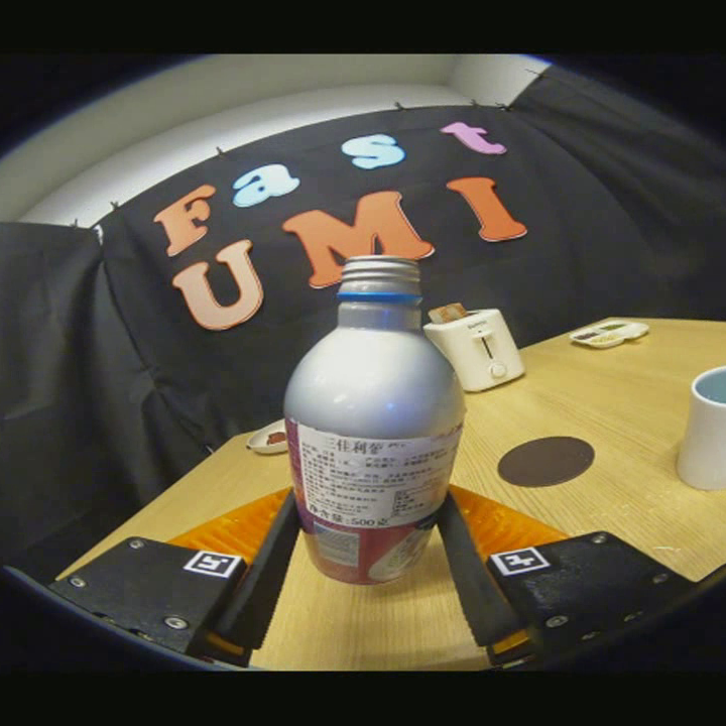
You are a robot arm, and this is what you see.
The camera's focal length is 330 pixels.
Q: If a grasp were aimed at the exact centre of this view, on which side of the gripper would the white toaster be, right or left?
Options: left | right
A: right
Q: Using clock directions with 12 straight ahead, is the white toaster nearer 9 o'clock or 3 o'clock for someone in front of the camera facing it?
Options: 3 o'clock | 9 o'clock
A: 9 o'clock
